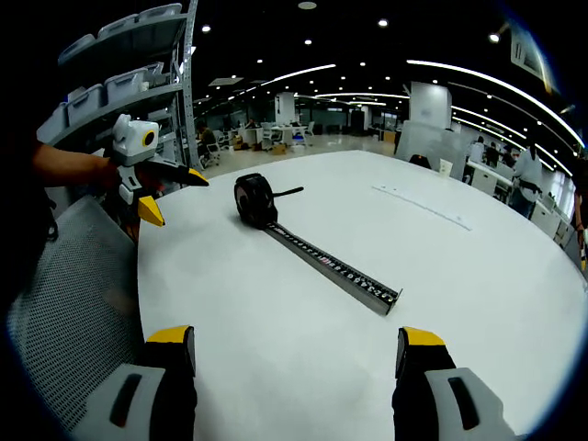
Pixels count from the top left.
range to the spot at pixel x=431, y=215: 14.3 inches
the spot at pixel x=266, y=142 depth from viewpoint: 181.5 inches
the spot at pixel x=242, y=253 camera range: 10.9 inches
